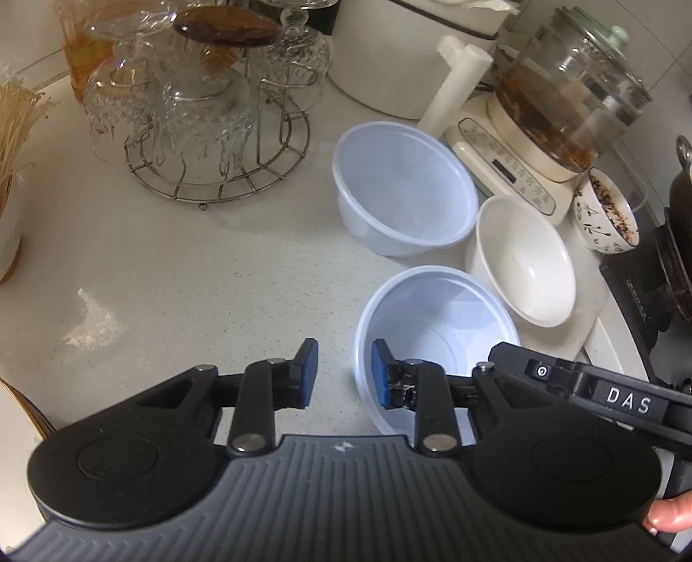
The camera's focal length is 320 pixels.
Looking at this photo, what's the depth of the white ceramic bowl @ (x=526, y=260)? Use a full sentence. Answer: From where the picture was taken, the white ceramic bowl @ (x=526, y=260) is about 29 centimetres away.
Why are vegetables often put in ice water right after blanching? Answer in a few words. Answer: To stop them cooking further
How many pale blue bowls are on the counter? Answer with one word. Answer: Two
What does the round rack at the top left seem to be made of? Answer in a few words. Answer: Metal wire
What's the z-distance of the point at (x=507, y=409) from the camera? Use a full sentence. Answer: The point at (x=507, y=409) appears at a camera distance of 7 centimetres.
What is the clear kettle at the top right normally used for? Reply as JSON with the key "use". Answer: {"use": "heating water or brewing tea"}
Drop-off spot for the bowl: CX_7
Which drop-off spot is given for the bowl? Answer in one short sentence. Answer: The drop-off spot for the bowl is CX_7.
